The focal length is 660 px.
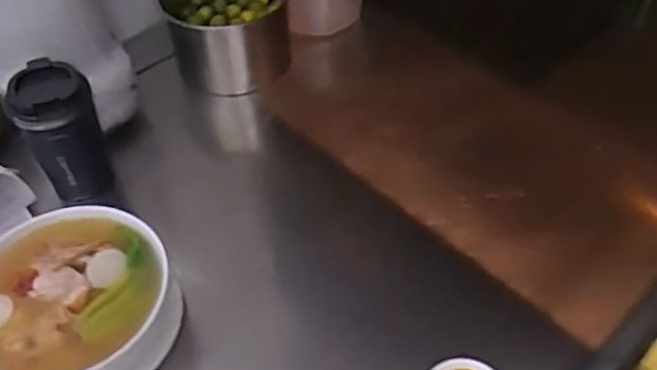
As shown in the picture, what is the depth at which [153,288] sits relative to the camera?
0.57m

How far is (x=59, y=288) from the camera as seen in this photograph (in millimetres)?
588

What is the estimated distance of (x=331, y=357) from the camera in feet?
3.03

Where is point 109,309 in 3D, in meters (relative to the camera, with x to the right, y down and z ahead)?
(-0.194, 0.110, 0.567)

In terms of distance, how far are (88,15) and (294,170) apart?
29.2 centimetres

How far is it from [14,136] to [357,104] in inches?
16.45

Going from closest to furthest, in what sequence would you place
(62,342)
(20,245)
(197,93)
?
(62,342) → (20,245) → (197,93)

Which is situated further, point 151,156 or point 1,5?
point 151,156

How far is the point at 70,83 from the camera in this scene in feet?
2.25

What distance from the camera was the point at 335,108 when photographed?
2.780 ft

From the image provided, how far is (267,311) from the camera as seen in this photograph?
893 millimetres

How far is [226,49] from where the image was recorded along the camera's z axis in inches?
32.43

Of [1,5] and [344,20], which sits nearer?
[1,5]

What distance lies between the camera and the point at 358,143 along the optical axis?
0.80 meters

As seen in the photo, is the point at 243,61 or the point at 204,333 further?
the point at 204,333

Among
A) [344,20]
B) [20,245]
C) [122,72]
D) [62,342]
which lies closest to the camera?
[62,342]

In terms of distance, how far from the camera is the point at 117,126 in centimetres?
79.9

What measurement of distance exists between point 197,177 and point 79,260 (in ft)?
0.86

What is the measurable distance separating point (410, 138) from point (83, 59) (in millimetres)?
392

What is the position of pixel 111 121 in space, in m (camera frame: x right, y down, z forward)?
(-0.267, -0.078, 0.802)

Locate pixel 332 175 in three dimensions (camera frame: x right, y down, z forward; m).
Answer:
(0.004, -0.011, 0.787)

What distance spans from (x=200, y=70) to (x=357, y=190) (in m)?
0.27

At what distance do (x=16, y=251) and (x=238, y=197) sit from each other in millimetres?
284
